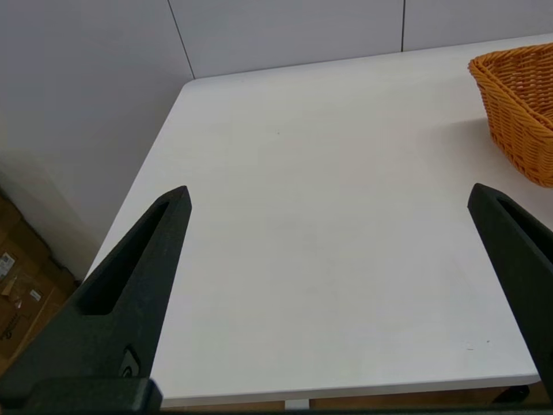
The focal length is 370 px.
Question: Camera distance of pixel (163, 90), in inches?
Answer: 29.0 in

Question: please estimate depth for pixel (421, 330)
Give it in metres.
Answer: 0.290 m

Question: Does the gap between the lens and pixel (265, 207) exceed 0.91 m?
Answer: no

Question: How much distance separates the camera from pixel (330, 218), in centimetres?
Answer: 39.7 cm

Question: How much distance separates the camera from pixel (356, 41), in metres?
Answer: 0.658 m

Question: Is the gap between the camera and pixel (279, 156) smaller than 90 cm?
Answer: yes

